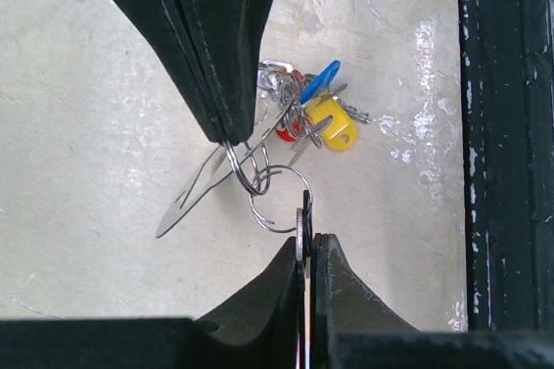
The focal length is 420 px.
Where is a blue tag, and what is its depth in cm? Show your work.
Pixel: (325, 77)
Edge pixels: (300, 102), (340, 64)
Apparent size = √((340 − 300)² + (102 − 64)²) = 55 px
Physical size ≈ 3.6 cm
Depth = focal length × physical size / apparent size = 420 × 3.6 / 55 = 27.5 cm
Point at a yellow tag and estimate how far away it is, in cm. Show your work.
Pixel: (340, 134)
Edge pixels: (313, 98), (350, 146)
Apparent size = √((350 − 313)² + (146 − 98)²) = 61 px
Physical size ≈ 4.0 cm
Depth = focal length × physical size / apparent size = 420 × 4.0 / 61 = 27.5 cm
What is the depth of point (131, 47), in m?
0.276
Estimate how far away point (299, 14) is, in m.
0.286
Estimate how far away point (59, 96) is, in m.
0.269
